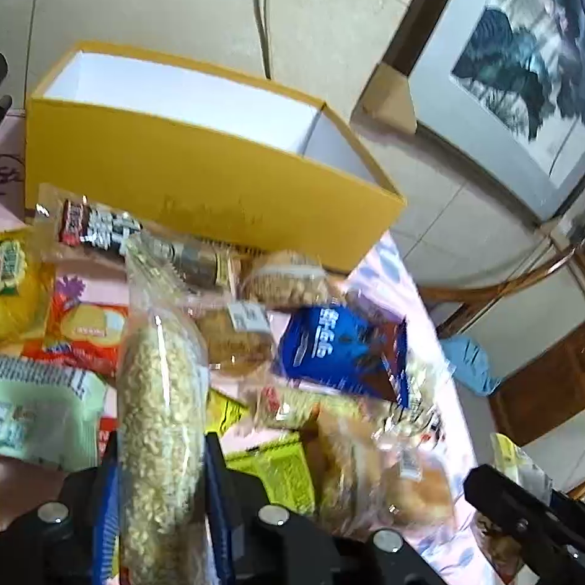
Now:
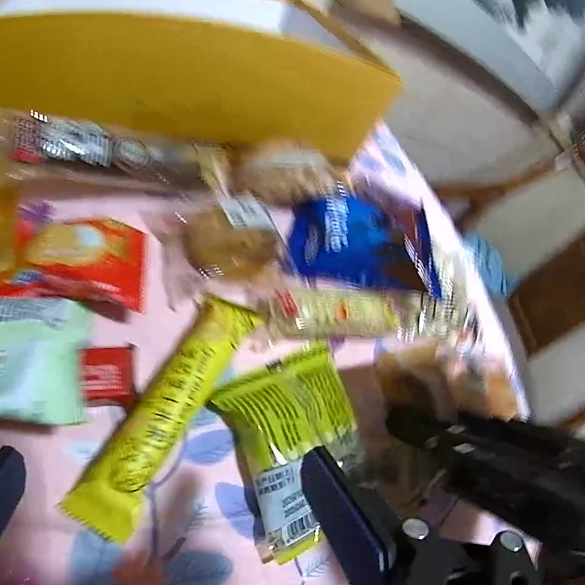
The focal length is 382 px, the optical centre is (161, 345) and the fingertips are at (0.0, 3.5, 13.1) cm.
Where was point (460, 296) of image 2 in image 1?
[427, 403]
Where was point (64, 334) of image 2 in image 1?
[87, 403]
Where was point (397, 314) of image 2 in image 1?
[367, 416]
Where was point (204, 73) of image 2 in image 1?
[232, 184]
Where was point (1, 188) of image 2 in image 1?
[45, 262]
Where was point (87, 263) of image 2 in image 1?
[110, 344]
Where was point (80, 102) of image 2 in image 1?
[123, 192]
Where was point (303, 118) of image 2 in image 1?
[312, 230]
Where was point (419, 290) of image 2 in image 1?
[388, 400]
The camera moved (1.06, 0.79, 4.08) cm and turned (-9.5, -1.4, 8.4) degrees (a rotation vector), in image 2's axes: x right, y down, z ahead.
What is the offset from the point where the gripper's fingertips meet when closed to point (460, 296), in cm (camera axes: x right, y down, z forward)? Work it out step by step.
Match in image 1: (427, 403)
Lens distortion: too large to triangulate
Depth ≈ 22.3 cm
Right of the camera ≈ 22.9 cm
Down from the camera ≈ -3.7 cm
From the fingertips = (right, down, depth) - fingertips = (22.9, -3.7, 22.3) - (0.0, 3.5, 13.1) = (22.9, -7.2, 9.2) cm
Between the fingers? no
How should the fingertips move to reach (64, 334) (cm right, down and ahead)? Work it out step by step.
Match in image 1: (87, 403)
Lens distortion: small
Corrected for the turn = (87, 403) rotated by (9.5, 1.4, -8.4) degrees = (102, 349)
Disparity in x = 102 - 64 = 38 px
Pixels from centre = 102 - 161 = -59 px
Depth = (focal length · move right - pixels from centre · move ahead) / disparity = (382 · 1.06 - (-59) · 4.08) / 38 = (404.92 - (-240.72)) / 38 = 645.64 / 38 = 17.0 cm
Right of the camera = (x - centre x) · depth / focal length = (64 - 161) · 17.0 / 382 = -4.3 cm
Down from the camera = (y - centre y) · depth / focal length = (334 - 345) · 17.0 / 382 = -0.5 cm
From the fingertips = (right, down, depth) - fingertips = (-4.3, -0.5, 17.0) - (0.0, 3.5, 13.1) = (-4.3, -4.0, 3.9) cm
Between the fingers? no
